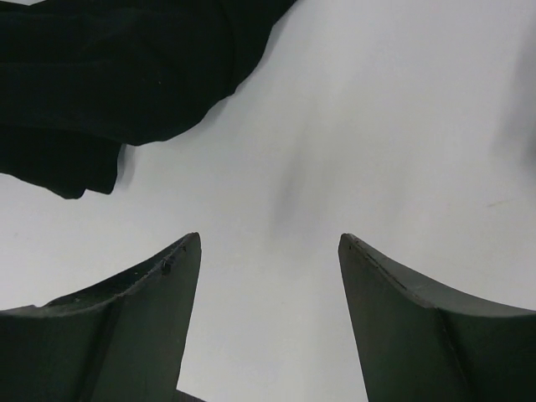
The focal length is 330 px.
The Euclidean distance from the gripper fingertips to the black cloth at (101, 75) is 217 mm.
